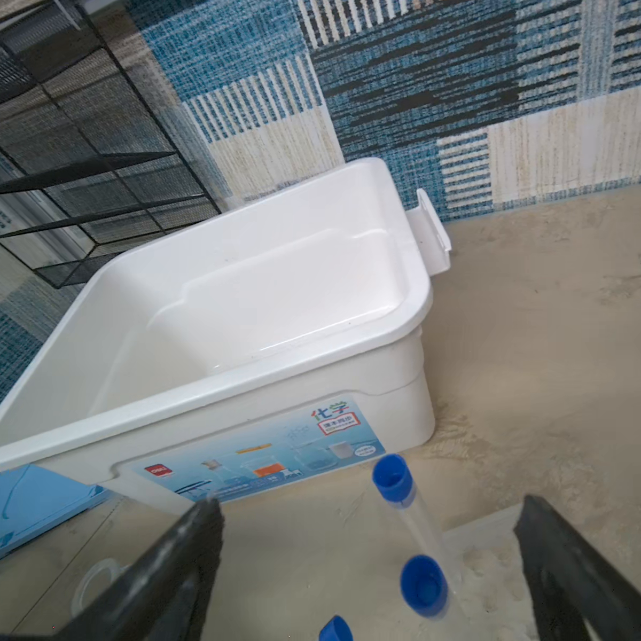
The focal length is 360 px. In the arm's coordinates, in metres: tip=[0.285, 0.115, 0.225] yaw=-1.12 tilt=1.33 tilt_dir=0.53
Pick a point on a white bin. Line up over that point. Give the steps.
White bin: at (267, 303)
Going straight down, the gripper lands at: (412, 580)
Error right in the picture ≈ -0.171 m
Error up in the picture ≈ 0.303 m
Picture right, in the arm's axes = (cos(yaw), sin(yaw)) = (cos(-1.12), sin(-1.12)) = (0.436, -0.900)
Picture up, in the arm's axes = (-sin(yaw), cos(yaw)) = (0.900, 0.436)
Move = error right × picture right + error up × picture up = -0.171 × (0.436, -0.900) + 0.303 × (0.900, 0.436) = (0.198, 0.286) m
Goal = tip + move = (0.285, 0.115) + (0.198, 0.286) = (0.483, 0.401) m
Distance to move = √(0.198² + 0.286²) = 0.348 m
Lined up before moving (within 0.02 m)? 0.348 ≥ 0.02, so no
